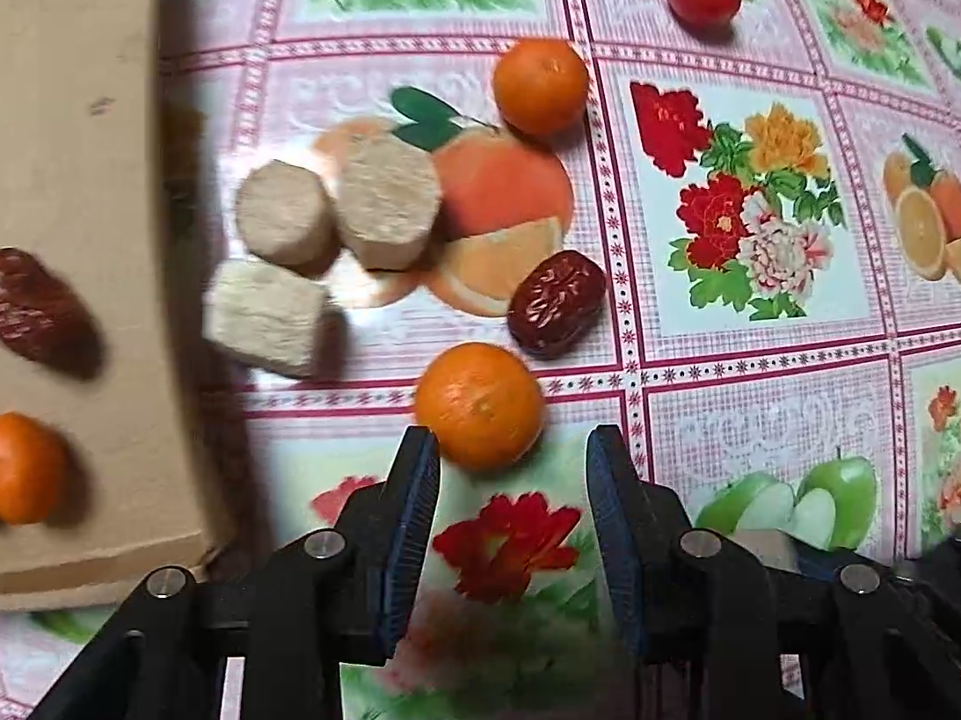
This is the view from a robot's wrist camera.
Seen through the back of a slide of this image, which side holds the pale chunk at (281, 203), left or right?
Right
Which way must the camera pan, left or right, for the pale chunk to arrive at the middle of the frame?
Left
